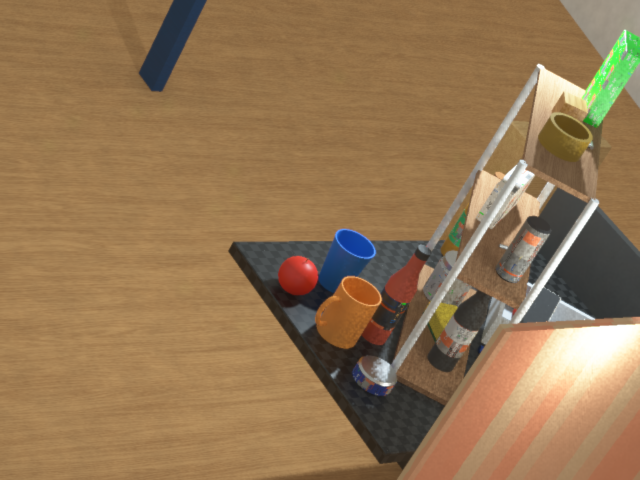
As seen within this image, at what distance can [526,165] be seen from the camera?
328.8 cm

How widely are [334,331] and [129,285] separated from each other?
4.214ft

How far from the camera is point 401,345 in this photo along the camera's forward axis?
3651mm

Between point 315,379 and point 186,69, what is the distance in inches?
56.92

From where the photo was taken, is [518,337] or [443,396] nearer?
[518,337]

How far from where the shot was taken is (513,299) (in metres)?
3.442

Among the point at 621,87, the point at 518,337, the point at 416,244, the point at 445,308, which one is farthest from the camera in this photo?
the point at 416,244

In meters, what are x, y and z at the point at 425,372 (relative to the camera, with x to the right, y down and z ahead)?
(0.212, 0.267, 3.613)

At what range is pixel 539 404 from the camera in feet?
11.051

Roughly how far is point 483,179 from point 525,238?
0.379 meters

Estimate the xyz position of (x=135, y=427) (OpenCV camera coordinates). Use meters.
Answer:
(-0.439, 0.446, 4.273)

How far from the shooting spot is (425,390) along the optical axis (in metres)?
3.564

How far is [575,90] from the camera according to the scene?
367.1 cm

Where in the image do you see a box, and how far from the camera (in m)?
[611, 78], 3.509 m

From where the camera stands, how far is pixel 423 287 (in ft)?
12.649

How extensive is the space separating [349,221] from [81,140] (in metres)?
0.875

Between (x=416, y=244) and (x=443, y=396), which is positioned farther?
(x=416, y=244)

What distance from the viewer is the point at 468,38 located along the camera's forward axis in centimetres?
704.7
